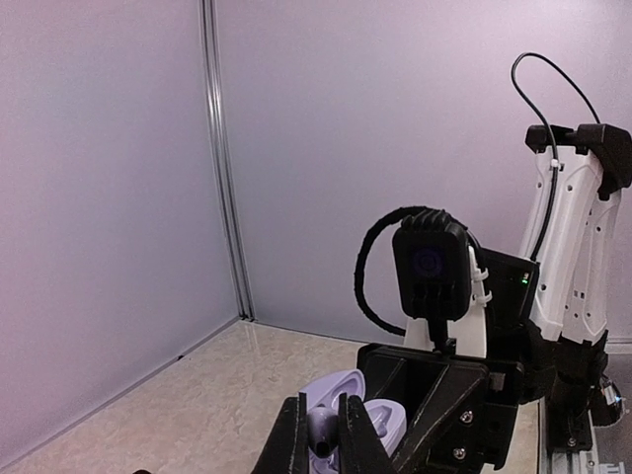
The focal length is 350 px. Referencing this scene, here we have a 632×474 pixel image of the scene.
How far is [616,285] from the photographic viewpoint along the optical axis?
1.630 feet

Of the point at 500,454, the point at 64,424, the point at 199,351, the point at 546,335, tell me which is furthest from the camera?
the point at 199,351

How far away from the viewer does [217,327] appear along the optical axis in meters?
0.866

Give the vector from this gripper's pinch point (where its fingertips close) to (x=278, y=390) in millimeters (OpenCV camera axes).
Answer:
(-70, 223, 488)

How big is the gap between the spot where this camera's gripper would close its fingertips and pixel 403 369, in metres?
0.088

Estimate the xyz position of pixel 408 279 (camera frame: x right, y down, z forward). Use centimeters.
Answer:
(4.6, 2.1, 17.0)

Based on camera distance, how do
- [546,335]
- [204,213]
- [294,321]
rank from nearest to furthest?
[546,335] < [204,213] < [294,321]

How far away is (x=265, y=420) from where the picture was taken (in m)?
0.506

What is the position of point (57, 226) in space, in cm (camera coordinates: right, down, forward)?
(-46.2, -2.0, 50.3)

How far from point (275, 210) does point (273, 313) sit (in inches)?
11.32

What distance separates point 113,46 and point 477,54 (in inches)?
28.29

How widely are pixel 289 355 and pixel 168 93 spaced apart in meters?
0.643

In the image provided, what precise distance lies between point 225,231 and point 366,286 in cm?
39.3

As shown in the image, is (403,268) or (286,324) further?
(286,324)

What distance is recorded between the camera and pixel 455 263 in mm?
155

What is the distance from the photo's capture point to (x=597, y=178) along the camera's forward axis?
0.256 m

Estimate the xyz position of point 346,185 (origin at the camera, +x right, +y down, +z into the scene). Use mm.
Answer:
(61, -111, 732)

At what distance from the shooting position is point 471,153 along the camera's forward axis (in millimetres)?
593

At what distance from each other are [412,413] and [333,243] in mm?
626

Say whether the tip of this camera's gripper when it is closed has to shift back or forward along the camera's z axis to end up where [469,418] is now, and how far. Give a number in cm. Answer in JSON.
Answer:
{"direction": "forward", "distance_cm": 4.6}

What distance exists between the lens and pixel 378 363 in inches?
6.85

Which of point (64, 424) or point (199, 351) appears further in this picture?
point (199, 351)

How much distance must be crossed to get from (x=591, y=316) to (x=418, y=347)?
300 mm

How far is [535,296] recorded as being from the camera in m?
0.261

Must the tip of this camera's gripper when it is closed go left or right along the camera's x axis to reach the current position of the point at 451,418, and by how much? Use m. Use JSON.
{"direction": "right", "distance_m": 0.056}

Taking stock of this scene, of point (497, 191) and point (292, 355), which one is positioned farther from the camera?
point (292, 355)

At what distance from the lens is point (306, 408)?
9.2 centimetres
